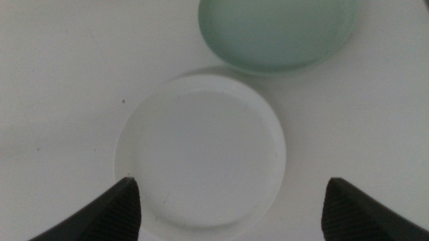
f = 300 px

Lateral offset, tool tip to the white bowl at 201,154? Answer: Left by 21 millimetres.
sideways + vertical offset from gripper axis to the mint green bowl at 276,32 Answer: Right by 66 millimetres and up by 43 millimetres.
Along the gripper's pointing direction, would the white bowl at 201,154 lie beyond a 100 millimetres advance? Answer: Yes.
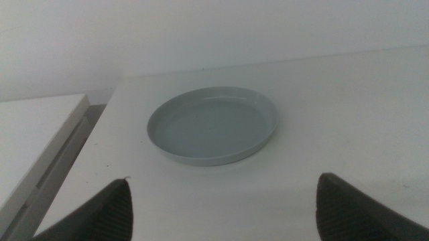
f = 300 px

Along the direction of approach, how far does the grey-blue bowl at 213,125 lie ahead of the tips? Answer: Roughly 305 millimetres.
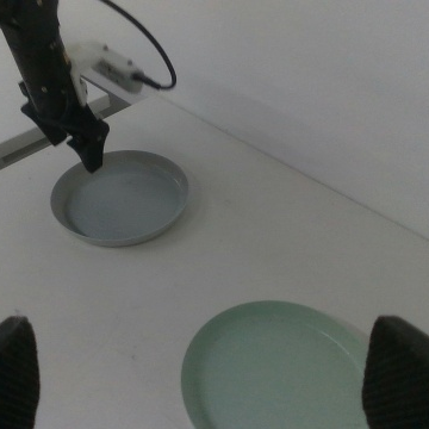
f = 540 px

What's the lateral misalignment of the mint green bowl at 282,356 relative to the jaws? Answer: Right by 99 millimetres.
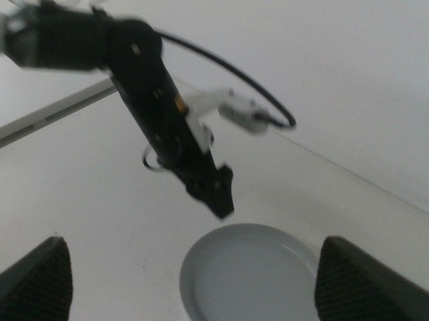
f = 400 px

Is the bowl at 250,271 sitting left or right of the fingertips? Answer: Right.
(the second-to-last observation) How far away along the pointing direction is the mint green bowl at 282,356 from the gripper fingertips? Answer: Roughly 354 millimetres.
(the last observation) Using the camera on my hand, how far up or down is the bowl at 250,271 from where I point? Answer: Down by 250 millimetres.
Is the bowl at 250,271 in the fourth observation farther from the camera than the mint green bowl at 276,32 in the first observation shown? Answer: Yes.
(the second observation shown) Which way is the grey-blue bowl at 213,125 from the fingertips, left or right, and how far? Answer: Left by 5 millimetres.
